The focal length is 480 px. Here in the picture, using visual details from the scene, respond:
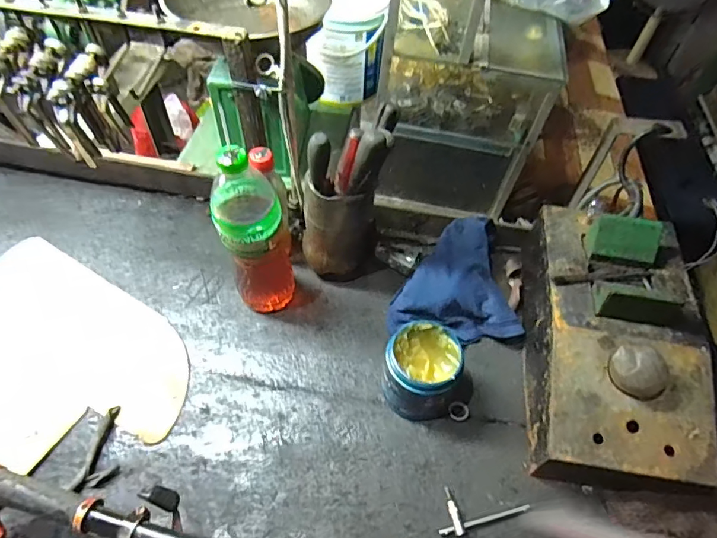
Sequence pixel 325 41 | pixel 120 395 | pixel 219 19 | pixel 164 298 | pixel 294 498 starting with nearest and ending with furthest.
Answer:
pixel 294 498 → pixel 120 395 → pixel 164 298 → pixel 219 19 → pixel 325 41

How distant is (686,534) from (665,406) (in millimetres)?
133

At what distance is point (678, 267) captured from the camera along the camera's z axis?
615mm

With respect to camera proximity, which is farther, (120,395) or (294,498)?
(120,395)

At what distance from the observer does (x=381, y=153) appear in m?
0.546

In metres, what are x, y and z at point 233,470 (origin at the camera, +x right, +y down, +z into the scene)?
(-0.150, 0.242, 0.570)

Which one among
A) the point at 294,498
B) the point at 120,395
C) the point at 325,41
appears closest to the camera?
the point at 294,498

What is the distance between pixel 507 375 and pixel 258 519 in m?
0.364

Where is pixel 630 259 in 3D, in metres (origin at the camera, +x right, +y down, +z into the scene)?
(0.356, -0.012, 0.621)

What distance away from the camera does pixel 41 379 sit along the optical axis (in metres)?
0.610

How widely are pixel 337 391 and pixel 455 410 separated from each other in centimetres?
15.7

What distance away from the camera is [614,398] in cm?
53.6

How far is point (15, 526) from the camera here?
0.533 m

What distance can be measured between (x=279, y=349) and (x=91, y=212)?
0.418 m

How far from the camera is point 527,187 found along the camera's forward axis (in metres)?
0.876

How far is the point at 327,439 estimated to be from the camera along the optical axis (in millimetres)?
592

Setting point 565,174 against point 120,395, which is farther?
point 565,174

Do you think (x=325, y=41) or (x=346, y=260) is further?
(x=325, y=41)

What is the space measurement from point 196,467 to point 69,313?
30.1 centimetres

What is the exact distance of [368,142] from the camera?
0.519m

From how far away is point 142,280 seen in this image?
720 mm

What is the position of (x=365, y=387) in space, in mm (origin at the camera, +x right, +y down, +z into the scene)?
(10, 159, 634)

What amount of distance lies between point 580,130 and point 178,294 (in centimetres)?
83.4
